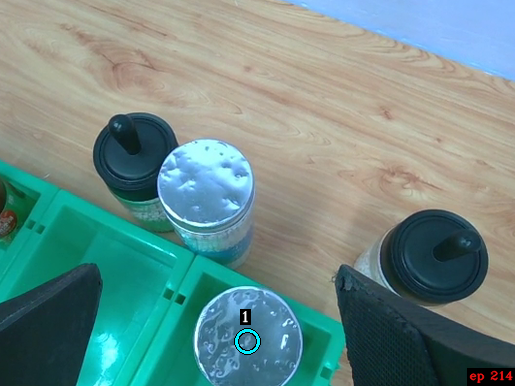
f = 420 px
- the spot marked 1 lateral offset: 1.5 cm to the right
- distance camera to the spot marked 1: 21.7 cm
